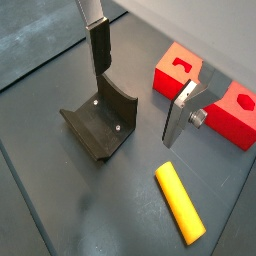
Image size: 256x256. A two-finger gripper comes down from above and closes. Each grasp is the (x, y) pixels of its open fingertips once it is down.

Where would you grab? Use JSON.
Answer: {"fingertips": [[163, 210], [189, 192]]}

